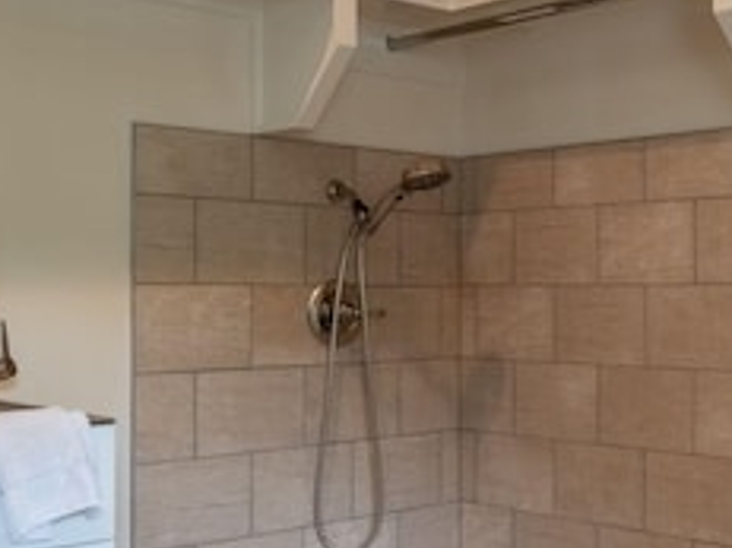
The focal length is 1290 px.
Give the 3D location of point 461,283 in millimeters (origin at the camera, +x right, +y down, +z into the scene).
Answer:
(270, 27, 3630)

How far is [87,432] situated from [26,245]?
642 millimetres

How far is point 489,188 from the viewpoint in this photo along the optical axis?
3567mm

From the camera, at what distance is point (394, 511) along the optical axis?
3.47 metres

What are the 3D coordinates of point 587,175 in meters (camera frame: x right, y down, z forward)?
(0.57, -0.25, 3.28)

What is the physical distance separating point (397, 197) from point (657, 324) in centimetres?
74

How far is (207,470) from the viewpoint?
10.3ft

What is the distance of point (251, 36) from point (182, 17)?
0.18m

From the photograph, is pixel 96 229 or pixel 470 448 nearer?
pixel 96 229

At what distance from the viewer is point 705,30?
299 centimetres

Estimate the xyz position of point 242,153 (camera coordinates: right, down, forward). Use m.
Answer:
(-0.29, -0.29, 3.21)

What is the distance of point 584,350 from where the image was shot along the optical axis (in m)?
3.27

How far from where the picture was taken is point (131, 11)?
3.06m

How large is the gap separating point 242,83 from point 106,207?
1.54ft

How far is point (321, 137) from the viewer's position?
132 inches

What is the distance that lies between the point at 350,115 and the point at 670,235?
0.90 metres

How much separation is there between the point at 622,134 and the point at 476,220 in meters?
0.56

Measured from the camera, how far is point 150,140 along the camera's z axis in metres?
3.07

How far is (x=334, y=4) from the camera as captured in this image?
3.00 metres
